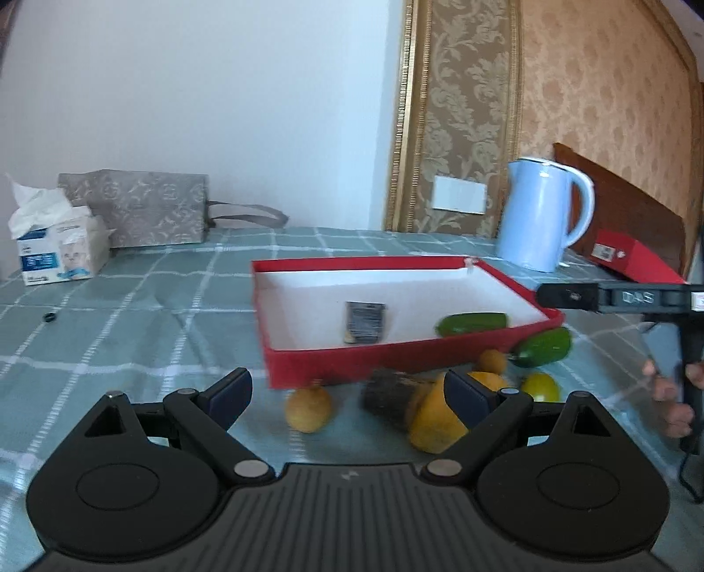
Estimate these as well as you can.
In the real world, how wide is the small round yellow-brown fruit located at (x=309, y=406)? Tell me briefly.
Roughly 0.030 m.
